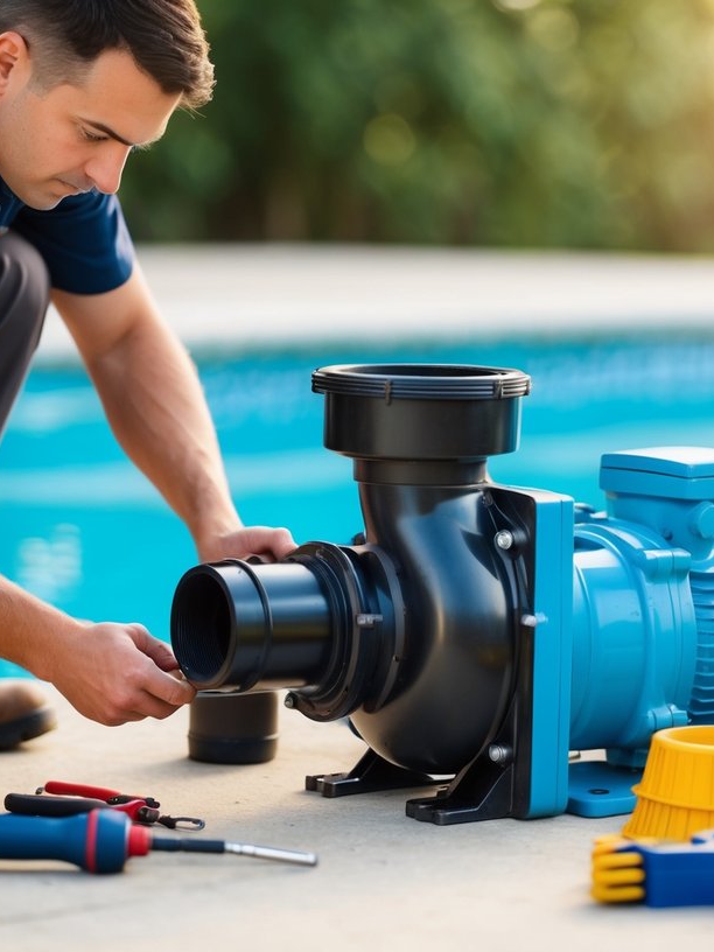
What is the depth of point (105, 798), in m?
2.227
